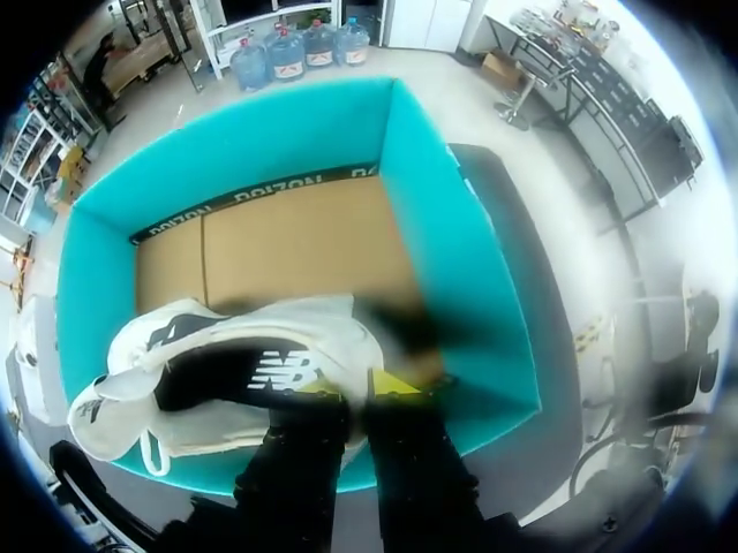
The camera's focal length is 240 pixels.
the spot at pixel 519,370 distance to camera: 0.119 m
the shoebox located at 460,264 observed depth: 0.172 m
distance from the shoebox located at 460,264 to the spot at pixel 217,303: 0.264 m
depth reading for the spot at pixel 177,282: 0.256 m
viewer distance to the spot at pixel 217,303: 0.256 m
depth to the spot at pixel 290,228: 0.280 m
